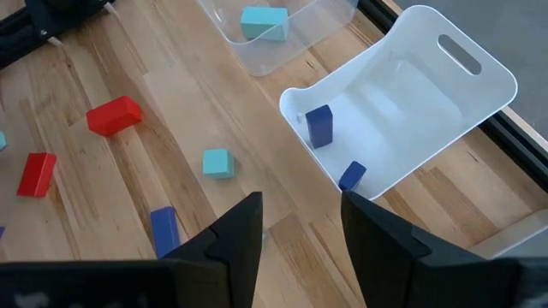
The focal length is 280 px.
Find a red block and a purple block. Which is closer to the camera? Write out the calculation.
Red block: pixel (116, 115), depth ≈ 37.1 cm
Purple block: pixel (320, 115), depth ≈ 27.3 cm
Compare the depths: 27.3 < 37.1
Answer: purple block
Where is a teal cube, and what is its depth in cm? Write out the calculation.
Location: (217, 162)
Endpoints: (203, 163), (234, 163)
Apparent size = 234 - 203 = 31 px
Actual size ≈ 3.6 cm
Depth = focal length * actual size / apparent size = 280 * 3.6 / 31 = 32.5 cm
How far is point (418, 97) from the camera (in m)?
0.343
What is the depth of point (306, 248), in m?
0.314
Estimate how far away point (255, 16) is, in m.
0.379
